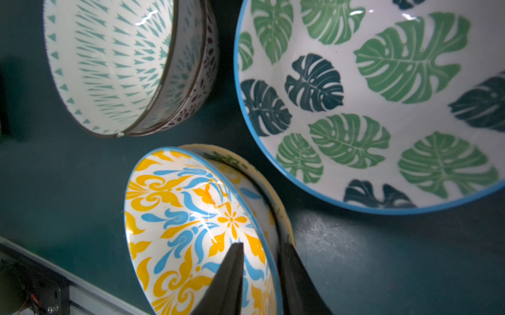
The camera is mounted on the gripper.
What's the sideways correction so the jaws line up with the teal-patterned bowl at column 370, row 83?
Maybe 0.067 metres to the right.
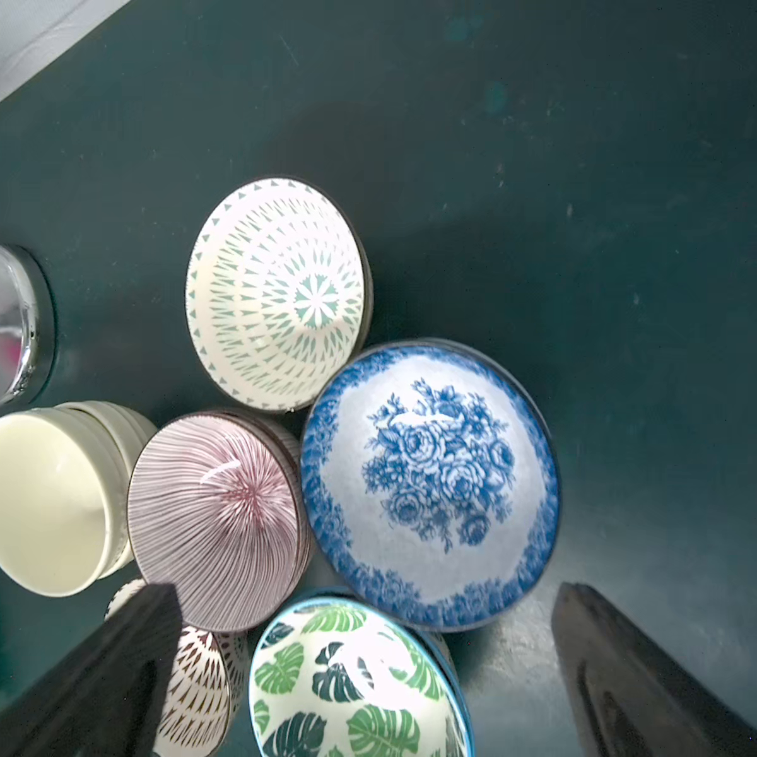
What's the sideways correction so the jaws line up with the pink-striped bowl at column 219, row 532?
Maybe 0.090 metres to the left.
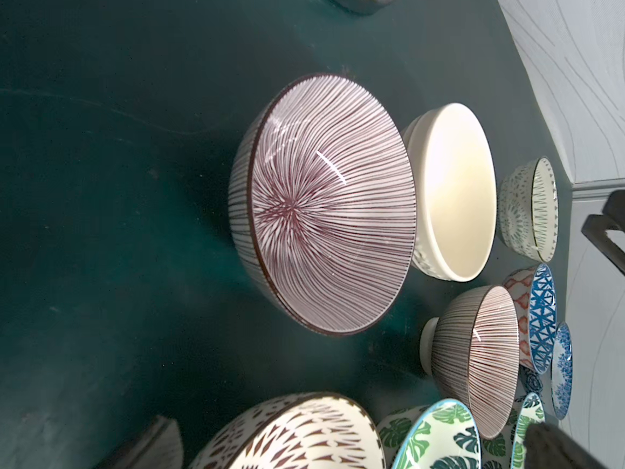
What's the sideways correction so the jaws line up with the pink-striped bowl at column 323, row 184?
Maybe 0.017 metres to the left.
